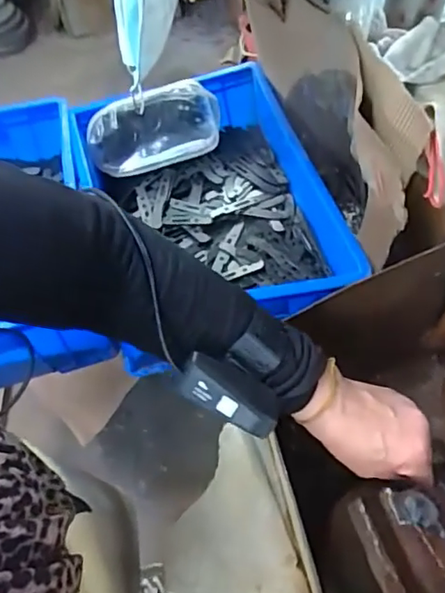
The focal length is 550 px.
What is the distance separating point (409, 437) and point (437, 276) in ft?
0.607

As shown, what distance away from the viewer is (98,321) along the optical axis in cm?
38.4

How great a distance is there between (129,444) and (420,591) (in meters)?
0.967

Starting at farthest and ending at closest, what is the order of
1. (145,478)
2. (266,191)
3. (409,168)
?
(145,478) → (266,191) → (409,168)

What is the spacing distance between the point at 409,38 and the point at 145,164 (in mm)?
439

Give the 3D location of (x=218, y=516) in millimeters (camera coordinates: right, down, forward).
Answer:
(-4, 229, 604)

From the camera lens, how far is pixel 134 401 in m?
1.355

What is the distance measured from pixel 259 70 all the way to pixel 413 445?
580 mm

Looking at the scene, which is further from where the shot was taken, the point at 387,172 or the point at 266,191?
the point at 266,191

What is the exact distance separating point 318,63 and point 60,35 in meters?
1.584

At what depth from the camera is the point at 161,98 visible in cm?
78.7

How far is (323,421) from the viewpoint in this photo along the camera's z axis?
17.01 inches

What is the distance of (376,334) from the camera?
0.571 metres

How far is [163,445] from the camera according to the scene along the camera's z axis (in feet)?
4.311

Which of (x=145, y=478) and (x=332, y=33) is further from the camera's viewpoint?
(x=145, y=478)

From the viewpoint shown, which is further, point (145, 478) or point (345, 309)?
point (145, 478)

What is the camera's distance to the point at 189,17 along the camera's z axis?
189.2cm

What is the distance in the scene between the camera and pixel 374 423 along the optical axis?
0.436 metres

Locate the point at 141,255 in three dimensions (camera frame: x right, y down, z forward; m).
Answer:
(-0.052, -0.028, 0.359)

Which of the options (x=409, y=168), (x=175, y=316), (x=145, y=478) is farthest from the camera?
(x=145, y=478)

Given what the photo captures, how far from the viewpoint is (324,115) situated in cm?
68.9

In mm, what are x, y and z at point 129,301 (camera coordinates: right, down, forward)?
(-60, 2, 366)

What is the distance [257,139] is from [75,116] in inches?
10.94
